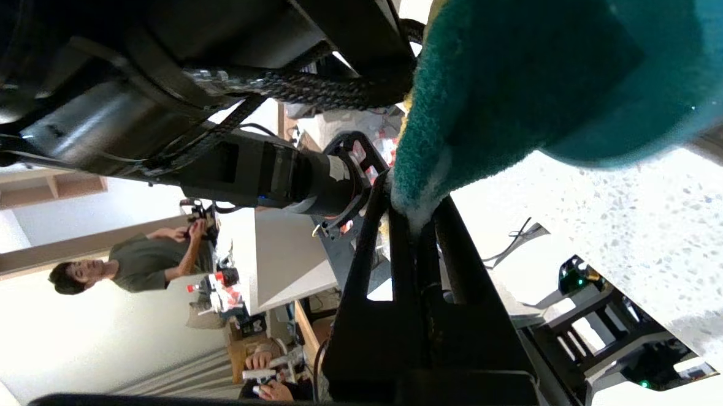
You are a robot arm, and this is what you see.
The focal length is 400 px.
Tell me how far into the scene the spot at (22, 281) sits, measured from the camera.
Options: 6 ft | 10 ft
10 ft
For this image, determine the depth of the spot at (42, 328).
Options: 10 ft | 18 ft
10 ft
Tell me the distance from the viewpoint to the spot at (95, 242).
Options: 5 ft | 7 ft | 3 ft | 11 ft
11 ft
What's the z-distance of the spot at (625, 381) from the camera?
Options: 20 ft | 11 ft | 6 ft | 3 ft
3 ft
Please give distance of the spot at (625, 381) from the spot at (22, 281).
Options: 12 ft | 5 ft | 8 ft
12 ft
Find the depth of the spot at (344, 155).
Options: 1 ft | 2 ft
2 ft
